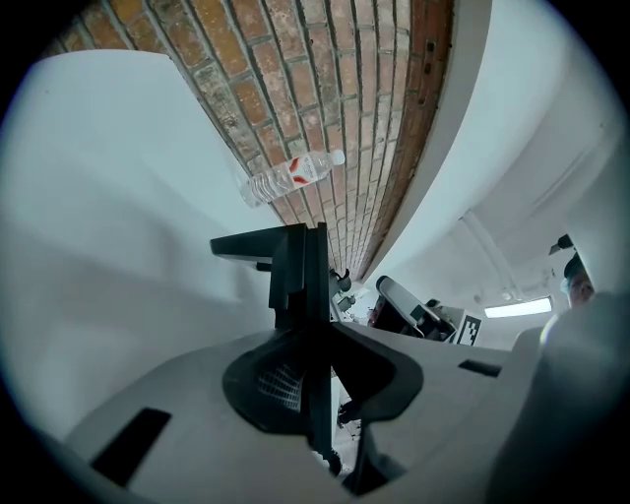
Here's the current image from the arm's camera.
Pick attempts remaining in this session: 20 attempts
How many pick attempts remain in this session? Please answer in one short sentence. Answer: There are 20 attempts remaining.
Figure out whether point x=244, y=251 or point x=403, y=238 is nearer the camera. Answer: point x=244, y=251
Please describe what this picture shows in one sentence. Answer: A fisheye view shows a black gripper near a clear plastic bottle with a red and white label, with a brick wall, white surfaces and part of a person's head in view.
How far does the black bar at x=288, y=264 lie from the point of view of this shot? A rough figure will do. Don't use digits. Answer: one hundred eight millimetres
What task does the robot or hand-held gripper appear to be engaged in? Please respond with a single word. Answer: Grasping
how far away is the black bar at x=288, y=264 from point x=244, y=251
A rough figure will do. Don't use digits. Answer: forty millimetres
I want to know how far point x=213, y=159 is from the camera. A rough figure will do. Don't use digits. Answer: one hundred ninety-nine millimetres
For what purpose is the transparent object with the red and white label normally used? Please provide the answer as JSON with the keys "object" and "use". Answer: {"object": "plastic bottle", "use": "holding drinks"}
